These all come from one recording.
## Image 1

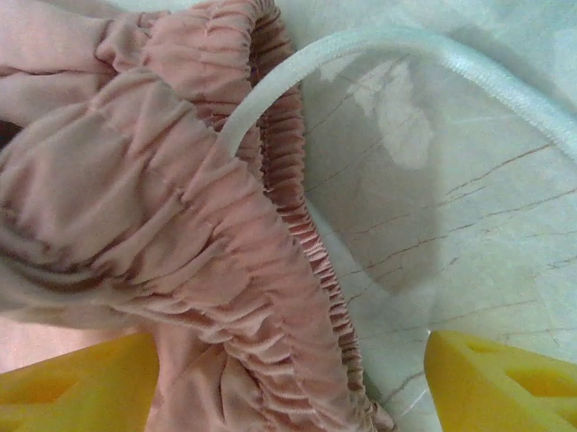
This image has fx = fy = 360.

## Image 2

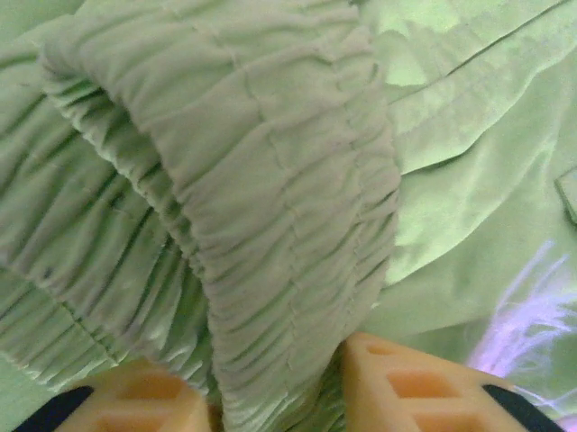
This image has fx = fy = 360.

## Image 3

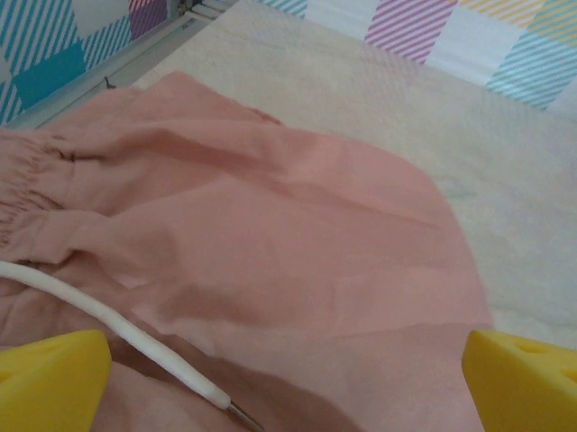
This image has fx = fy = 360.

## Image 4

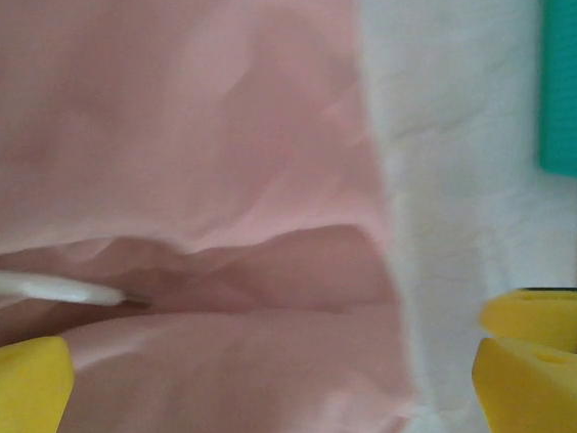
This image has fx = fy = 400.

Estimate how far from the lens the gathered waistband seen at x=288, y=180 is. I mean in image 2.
6.0 centimeters
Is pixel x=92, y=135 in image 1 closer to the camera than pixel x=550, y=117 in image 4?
yes
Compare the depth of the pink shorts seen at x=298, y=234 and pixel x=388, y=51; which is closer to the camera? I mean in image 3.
the pink shorts seen at x=298, y=234
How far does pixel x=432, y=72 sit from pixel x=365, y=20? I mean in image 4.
8.7 centimeters
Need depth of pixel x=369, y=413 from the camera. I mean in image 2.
6.3 centimeters
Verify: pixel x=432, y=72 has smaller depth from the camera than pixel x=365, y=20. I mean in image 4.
no
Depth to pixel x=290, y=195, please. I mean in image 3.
21.5 centimeters
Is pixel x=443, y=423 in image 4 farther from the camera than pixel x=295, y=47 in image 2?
yes
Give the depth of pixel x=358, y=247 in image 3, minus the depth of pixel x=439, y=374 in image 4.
-14.9 centimeters
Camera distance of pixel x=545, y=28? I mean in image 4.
44.2 centimeters
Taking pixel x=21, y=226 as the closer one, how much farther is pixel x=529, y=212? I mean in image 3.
15.9 centimeters
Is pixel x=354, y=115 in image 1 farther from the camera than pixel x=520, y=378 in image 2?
no
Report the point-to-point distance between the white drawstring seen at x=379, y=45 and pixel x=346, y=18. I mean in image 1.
1.2 centimeters
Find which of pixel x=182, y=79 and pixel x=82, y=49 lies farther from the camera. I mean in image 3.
pixel x=82, y=49
